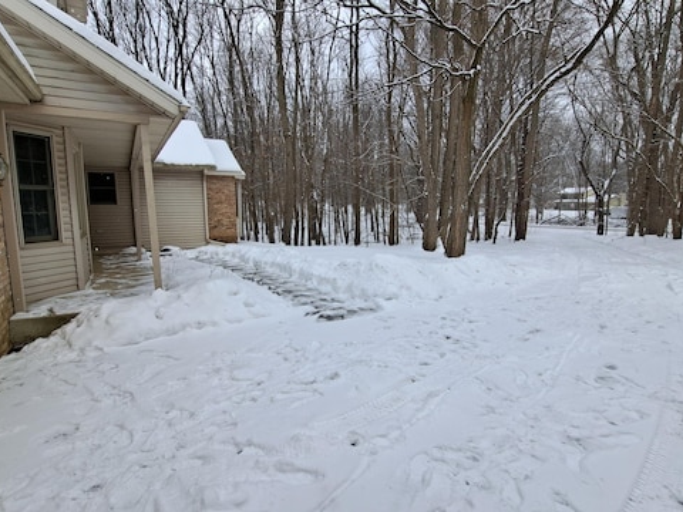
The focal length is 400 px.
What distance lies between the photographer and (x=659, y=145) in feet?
47.9

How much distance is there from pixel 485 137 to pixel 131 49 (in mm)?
19086

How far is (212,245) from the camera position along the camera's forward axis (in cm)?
1368

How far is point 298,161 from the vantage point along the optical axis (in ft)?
61.8

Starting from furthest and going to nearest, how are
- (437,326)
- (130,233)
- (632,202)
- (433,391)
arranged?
(632,202) > (130,233) > (437,326) > (433,391)

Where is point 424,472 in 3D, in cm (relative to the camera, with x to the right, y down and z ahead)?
(48, 125, 229)

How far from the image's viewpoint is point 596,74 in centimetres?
1574

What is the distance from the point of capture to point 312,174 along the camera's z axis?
19209 mm

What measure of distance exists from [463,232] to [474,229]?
978cm

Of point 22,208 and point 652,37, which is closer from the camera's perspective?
point 22,208

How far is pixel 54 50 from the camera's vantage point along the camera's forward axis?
5093mm

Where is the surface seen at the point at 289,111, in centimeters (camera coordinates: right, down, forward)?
(-258, -721, 1990)

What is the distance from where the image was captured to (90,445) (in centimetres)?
269

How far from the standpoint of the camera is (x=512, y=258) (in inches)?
384

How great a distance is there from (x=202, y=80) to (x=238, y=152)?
4733 mm

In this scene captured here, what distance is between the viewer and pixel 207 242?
14001 mm

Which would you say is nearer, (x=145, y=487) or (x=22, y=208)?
(x=145, y=487)

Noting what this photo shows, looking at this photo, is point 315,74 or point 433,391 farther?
point 315,74

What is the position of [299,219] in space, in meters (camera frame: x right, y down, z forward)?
(-2.17, -1.90, 20.75)

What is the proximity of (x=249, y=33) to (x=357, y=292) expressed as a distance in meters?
18.1

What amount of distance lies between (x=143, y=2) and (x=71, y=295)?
21.2 m

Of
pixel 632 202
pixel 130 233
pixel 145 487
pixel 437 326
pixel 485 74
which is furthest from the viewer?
pixel 632 202

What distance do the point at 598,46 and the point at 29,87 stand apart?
1967cm
